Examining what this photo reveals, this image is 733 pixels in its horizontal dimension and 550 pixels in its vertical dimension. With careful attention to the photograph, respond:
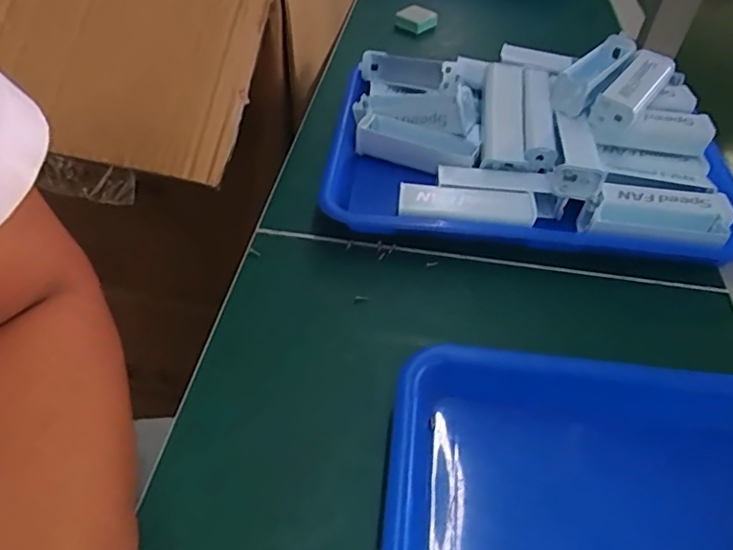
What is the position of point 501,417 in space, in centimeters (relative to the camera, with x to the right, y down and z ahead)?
(7.8, 8.2, 32.9)

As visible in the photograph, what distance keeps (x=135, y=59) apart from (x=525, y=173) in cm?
32.2

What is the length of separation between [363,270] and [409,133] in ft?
0.442

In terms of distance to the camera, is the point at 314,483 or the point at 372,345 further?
the point at 372,345

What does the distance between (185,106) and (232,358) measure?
0.209 meters

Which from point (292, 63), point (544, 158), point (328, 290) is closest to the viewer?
point (328, 290)

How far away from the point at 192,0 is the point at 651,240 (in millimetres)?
405

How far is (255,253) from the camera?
41.3 cm

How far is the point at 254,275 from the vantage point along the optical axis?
0.407 meters

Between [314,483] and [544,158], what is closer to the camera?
[314,483]

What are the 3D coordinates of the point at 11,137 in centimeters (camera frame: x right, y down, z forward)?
(-15.8, -6.1, 26.9)

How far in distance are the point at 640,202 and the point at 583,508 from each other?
0.233 m

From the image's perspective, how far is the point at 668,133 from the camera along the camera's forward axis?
464 millimetres

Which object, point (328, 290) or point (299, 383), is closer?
point (299, 383)

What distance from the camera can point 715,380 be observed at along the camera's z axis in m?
0.320

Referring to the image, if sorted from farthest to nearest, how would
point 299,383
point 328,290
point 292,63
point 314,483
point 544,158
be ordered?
point 292,63 → point 544,158 → point 328,290 → point 299,383 → point 314,483

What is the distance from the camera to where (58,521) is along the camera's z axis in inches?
9.76

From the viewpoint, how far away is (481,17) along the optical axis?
2.937ft

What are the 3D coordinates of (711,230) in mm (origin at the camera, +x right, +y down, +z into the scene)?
(252, -33, 410)

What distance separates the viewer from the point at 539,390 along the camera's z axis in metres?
0.327

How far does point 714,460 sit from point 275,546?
246mm

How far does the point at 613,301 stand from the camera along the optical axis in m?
0.406

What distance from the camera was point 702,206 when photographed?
433 mm
